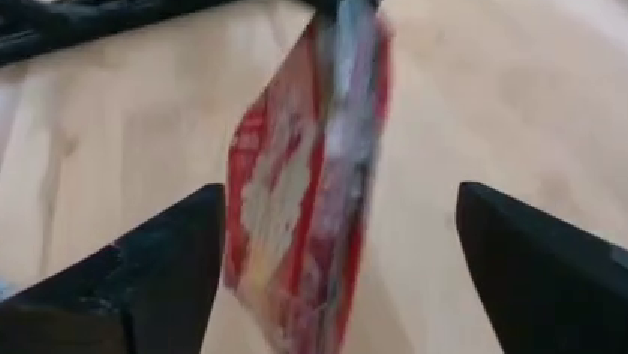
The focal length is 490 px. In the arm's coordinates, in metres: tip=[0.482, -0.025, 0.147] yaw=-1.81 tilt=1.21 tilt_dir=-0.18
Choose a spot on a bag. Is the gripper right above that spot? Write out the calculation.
Bag: at (314, 191)
Going straight down, the gripper lands at: (340, 201)
Offset right in the image ≈ -0.005 m
Offset up in the image ≈ 0.005 m
Image right, in the arm's axes = (cos(yaw), sin(yaw)) = (cos(-1.81), sin(-1.81)) = (-0.237, -0.972)
Image up, in the arm's axes = (-sin(yaw), cos(yaw)) = (0.972, -0.237)
Move = offset right × image right + offset up × image up = -0.005 × (-0.237, -0.972) + 0.005 × (0.972, -0.237) = (0.006, 0.004) m
Goal = tip + move = (0.482, -0.025) + (0.006, 0.004) = (0.488, -0.021) m
Distance to move = √(0.006² + 0.004²) = 0.007 m
Lined up (within 0.02 m)? 0.007 < 0.02, so yes
